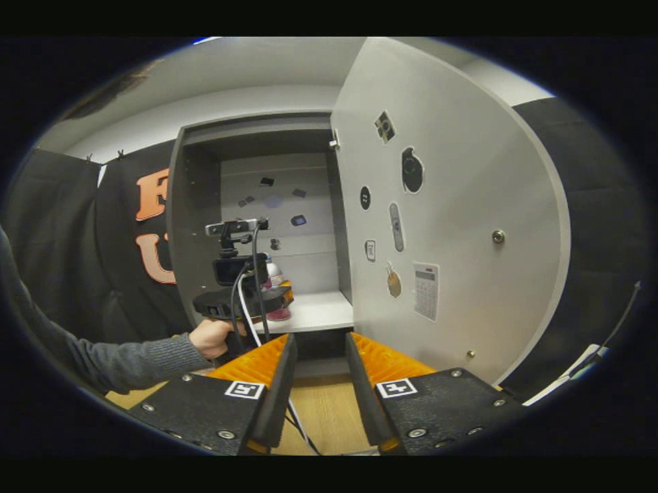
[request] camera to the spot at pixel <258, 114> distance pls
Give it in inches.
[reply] Approximately 16.2 in.
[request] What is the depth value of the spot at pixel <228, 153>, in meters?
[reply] Approximately 0.583 m.
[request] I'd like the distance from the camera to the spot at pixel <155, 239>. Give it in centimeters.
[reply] Approximately 85.2 cm.
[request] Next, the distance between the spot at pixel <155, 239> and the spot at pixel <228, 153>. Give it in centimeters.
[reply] Approximately 68.5 cm.
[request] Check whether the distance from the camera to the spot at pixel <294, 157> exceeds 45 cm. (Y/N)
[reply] Y.
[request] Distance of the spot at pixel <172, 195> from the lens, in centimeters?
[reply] Approximately 36.5 cm.
